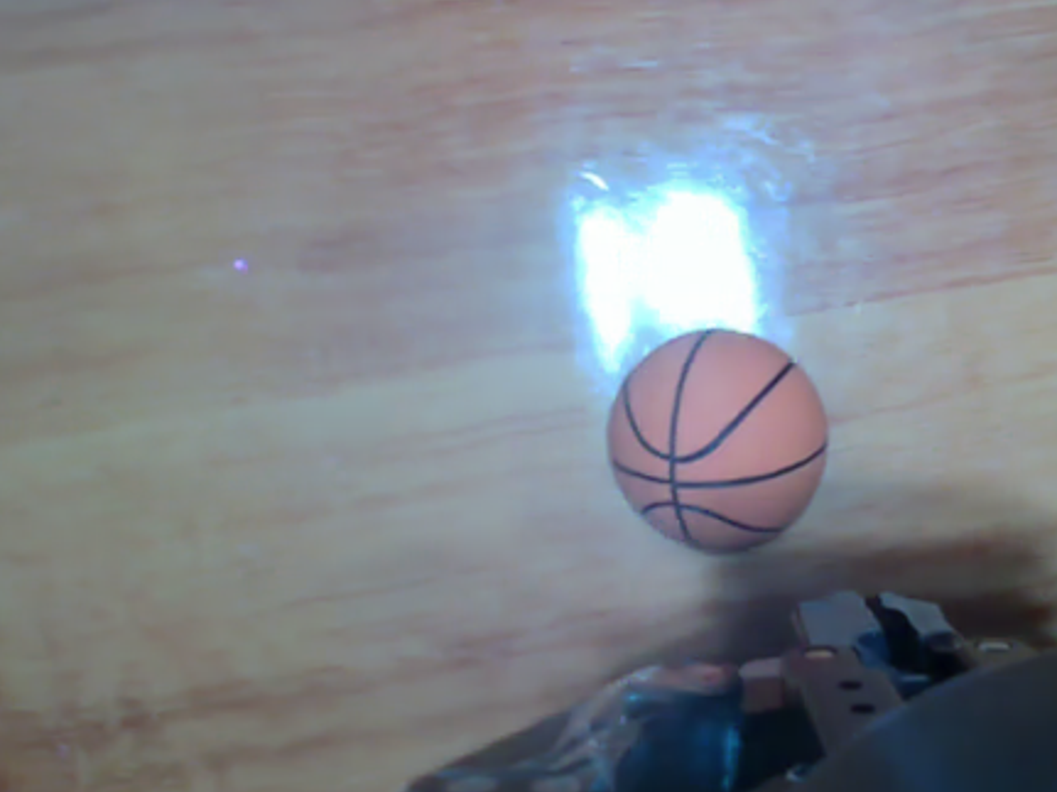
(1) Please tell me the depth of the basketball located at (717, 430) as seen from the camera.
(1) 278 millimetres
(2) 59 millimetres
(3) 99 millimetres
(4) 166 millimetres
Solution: 1
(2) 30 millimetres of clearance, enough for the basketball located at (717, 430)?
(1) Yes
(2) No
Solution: 2
